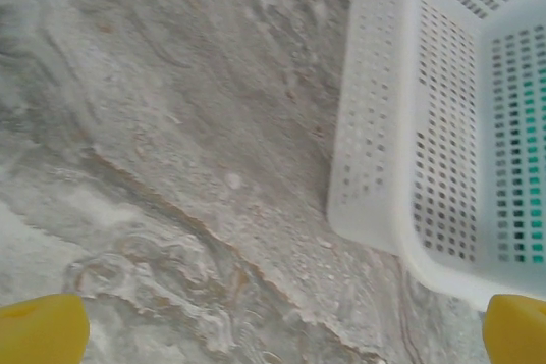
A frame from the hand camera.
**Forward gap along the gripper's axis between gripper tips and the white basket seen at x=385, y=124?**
About 5.4 in, forward only.

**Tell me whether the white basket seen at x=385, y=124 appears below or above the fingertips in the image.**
The white basket seen at x=385, y=124 appears above the fingertips in the image.

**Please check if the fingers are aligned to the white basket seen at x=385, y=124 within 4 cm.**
no

